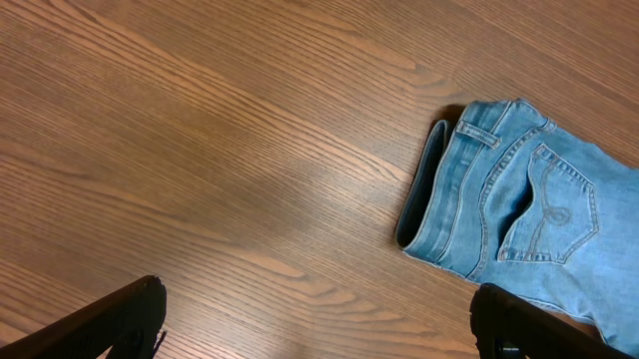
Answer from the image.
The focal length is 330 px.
Operator: Suppose you stand behind the camera facing the same way. Which shoulder, right or left, is the jeans near (520, 218) farther from?
Robot: Left.
Operator: Is the pixel column number of the back pocket near (555, 225) higher than that of the image's centre column?
Robot: Yes.
Operator: To keep clear of the back pocket near (555, 225), should the operator jog the gripper to the right or left, as seen in the camera image?
Robot: Left.
Operator: If the two vertical halves of the frame changed places, would the jeans near (520, 218) be found to the left of the centre line?
Robot: Yes.
